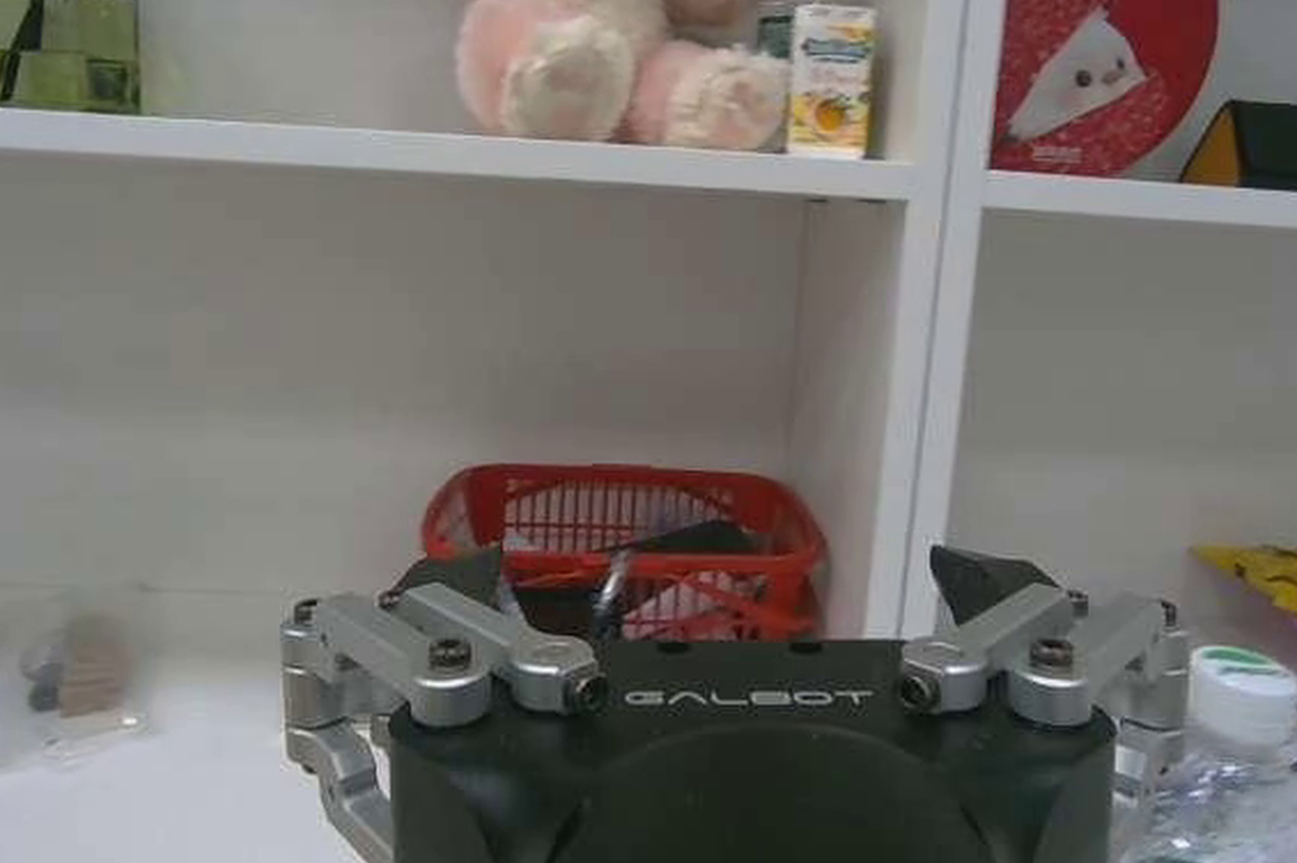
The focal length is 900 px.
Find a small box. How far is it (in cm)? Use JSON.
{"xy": [834, 40], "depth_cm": 46.4}
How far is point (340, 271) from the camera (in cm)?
66.1
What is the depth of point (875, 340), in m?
0.486
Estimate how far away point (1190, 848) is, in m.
0.296
